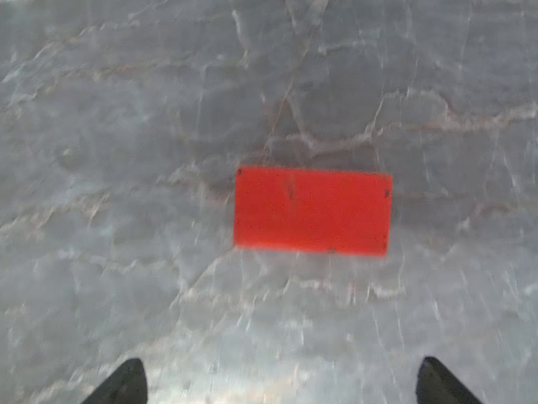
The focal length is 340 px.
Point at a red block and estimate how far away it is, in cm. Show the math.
Position in the image: (312, 210)
Opposite edges: (234, 206), (390, 215)
Size in pixels = √((390 − 234)² + (215 − 206)²) = 156 px
Physical size ≈ 6.1 cm
Distance = focal length × physical size ÷ size in pixels = 340 × 6.1 ÷ 156 = 13.3 cm
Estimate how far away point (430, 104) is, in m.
0.15
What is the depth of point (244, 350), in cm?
15.1
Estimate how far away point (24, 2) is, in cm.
14.8
